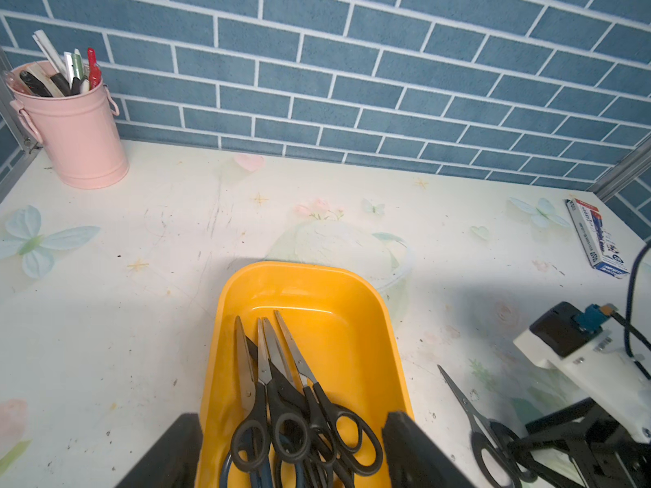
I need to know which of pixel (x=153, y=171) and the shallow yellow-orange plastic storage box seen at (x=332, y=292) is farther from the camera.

Pixel (x=153, y=171).

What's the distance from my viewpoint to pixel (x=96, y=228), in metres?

About 0.321 metres.

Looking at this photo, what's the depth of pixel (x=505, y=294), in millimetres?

About 442 millimetres.

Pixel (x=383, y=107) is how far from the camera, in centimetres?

About 51.9 centimetres.

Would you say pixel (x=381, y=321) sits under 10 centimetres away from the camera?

No.

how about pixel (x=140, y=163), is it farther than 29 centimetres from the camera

Yes.

